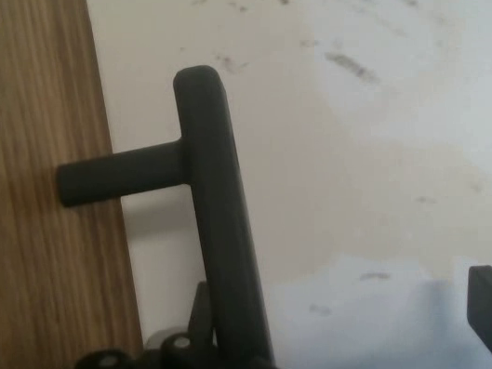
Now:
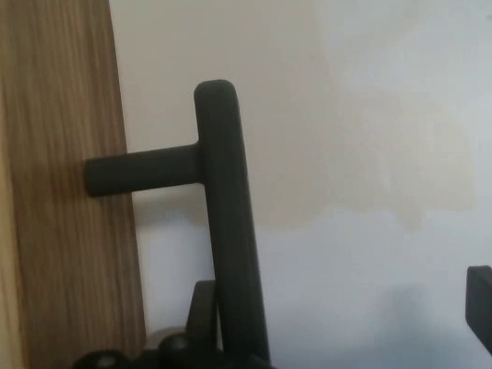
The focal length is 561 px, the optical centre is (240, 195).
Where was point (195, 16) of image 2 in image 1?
out of view
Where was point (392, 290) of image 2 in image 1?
out of view
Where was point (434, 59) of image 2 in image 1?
out of view
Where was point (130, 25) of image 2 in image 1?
out of view
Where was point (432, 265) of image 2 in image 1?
out of view
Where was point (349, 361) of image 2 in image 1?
out of view
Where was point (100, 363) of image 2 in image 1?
on the gripper
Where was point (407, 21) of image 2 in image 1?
out of view
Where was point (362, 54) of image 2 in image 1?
out of view
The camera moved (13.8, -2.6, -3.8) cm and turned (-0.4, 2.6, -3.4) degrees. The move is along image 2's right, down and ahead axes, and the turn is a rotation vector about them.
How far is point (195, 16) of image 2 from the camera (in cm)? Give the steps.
Same point in image 1: out of view, so can't triangulate
Estimated depth ≈ 26.8 cm
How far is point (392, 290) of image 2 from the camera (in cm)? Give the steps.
Same point in image 1: out of view, so can't triangulate
Estimated depth ≈ 24.7 cm
